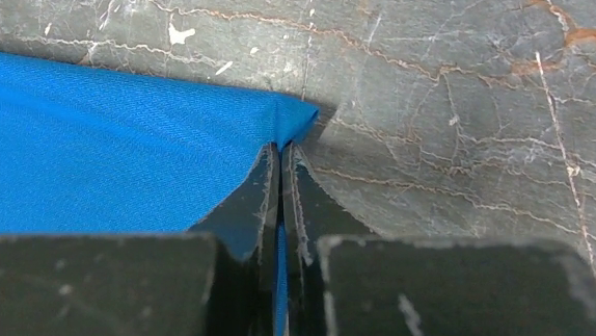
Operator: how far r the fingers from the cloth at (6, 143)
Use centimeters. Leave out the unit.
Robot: 12.8
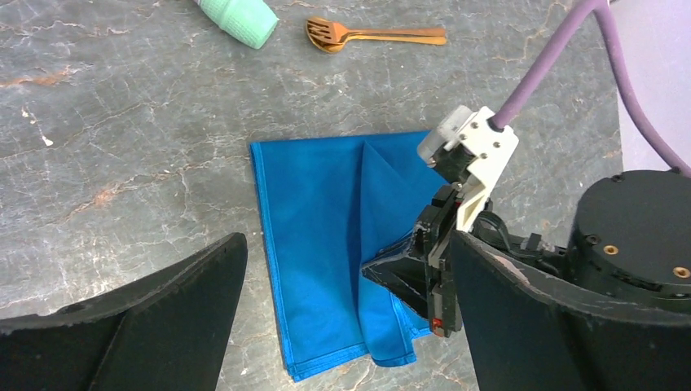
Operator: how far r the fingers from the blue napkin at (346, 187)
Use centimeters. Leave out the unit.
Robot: 24.3
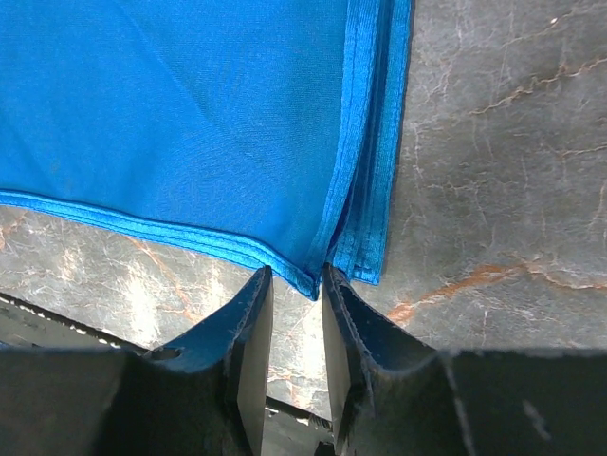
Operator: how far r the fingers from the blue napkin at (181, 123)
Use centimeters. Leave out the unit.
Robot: 7.9
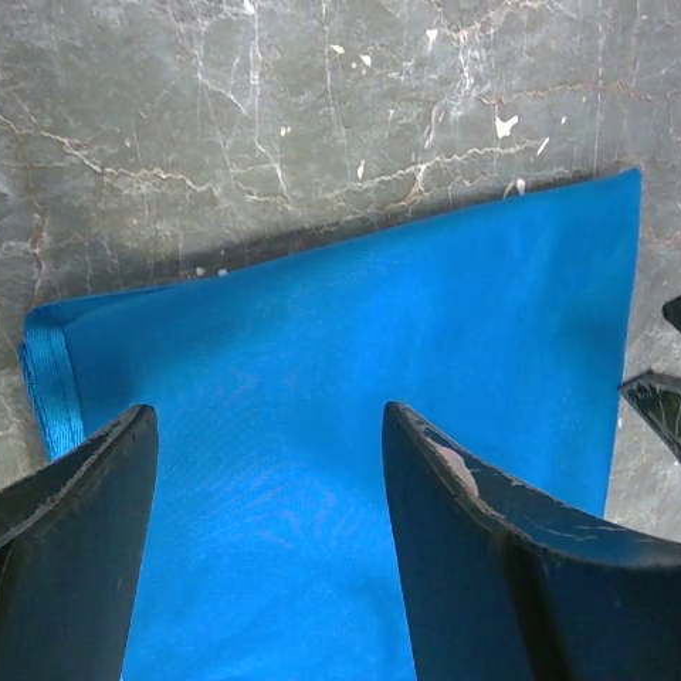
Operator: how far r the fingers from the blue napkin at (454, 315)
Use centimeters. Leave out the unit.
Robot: 10.6
